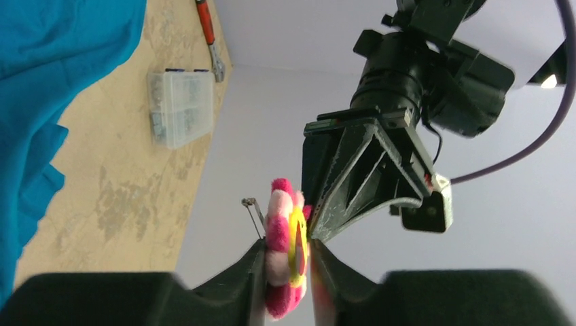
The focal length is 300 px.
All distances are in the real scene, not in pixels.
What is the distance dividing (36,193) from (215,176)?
479 mm

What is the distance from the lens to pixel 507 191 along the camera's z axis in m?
0.765

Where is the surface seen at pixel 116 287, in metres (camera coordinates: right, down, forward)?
(-0.023, 0.016, 0.038)

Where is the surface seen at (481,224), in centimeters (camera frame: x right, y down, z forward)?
(46.9, 14.4, 72.6)

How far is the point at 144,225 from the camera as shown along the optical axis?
536mm

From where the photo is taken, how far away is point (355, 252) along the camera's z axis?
69.4 centimetres

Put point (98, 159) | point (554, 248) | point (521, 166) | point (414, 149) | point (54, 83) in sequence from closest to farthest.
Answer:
point (414, 149)
point (54, 83)
point (98, 159)
point (554, 248)
point (521, 166)

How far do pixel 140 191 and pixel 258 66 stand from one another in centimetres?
60.3

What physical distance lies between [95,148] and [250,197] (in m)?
0.407

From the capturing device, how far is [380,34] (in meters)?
0.265

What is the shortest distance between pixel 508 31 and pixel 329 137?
865mm

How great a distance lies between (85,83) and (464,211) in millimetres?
810

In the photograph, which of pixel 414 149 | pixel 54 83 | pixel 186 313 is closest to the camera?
pixel 186 313

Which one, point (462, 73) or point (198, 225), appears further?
point (198, 225)

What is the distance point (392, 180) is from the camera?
0.225 meters

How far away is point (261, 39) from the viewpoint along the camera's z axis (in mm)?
864

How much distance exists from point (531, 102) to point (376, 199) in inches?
38.93

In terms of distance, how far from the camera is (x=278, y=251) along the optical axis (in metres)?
0.126

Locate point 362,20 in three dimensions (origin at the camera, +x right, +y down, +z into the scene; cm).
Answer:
(18.3, -38.7, 77.7)

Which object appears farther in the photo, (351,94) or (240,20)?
(351,94)

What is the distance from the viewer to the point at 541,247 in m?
0.701

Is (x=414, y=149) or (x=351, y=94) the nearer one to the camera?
(x=414, y=149)

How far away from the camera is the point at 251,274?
0.304 ft
